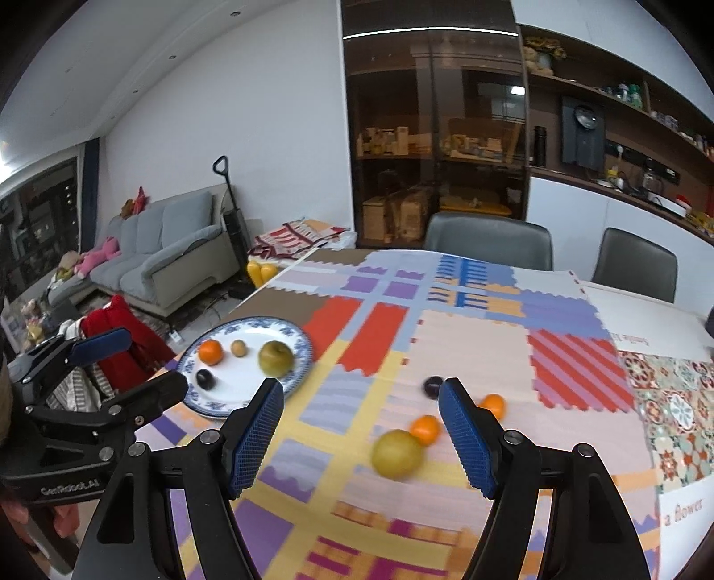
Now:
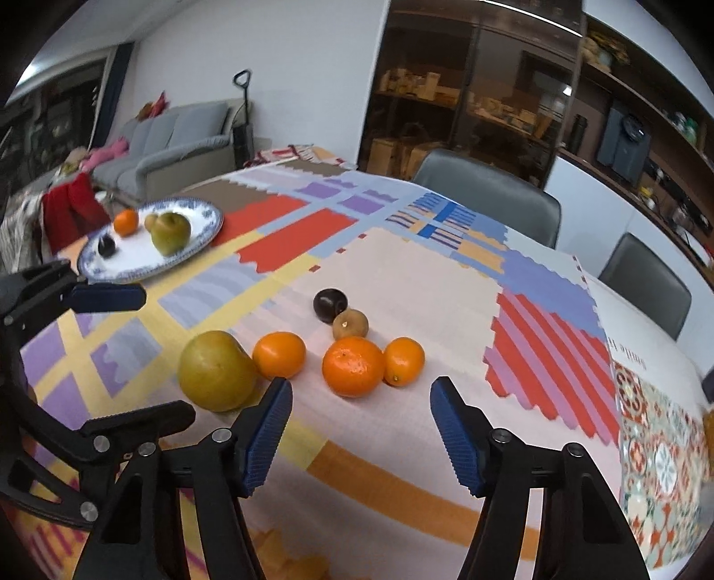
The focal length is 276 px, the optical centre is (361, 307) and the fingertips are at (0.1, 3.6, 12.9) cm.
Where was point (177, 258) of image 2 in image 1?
[296, 381]
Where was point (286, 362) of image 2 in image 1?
[435, 433]
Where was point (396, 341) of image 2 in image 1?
[487, 398]
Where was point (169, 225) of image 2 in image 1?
[278, 356]
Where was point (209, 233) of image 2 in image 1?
[305, 351]
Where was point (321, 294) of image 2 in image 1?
[428, 382]
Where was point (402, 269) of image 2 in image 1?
[461, 342]
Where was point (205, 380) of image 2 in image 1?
[405, 462]
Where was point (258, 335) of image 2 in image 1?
[401, 423]
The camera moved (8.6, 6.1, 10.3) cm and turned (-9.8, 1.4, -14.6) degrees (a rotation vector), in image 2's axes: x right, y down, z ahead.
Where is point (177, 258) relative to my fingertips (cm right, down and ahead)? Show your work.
In image 1: (296, 381)
Lens distortion: too large to triangulate
Estimated depth ≈ 23.3 cm
Right of the camera ≈ -18.8 cm
Down from the camera ≈ -5.0 cm
Offset = (right, down, depth) - fingertips = (-18.8, -5.0, 23.3) - (0.1, 3.6, 12.9) = (-18.9, -8.6, 10.4) cm
Between the fingers? no
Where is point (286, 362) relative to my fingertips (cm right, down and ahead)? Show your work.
In image 1: (435, 433)
Lens distortion: too large to triangulate
Estimated depth ≈ 16.4 cm
Right of the camera ≈ -4.7 cm
Down from the camera ≈ 3.4 cm
Offset = (right, down, depth) - fingertips = (-4.7, 3.4, 16.4) - (0.1, 3.6, 12.9) = (-4.8, -0.2, 3.5) cm
Between the fingers? no
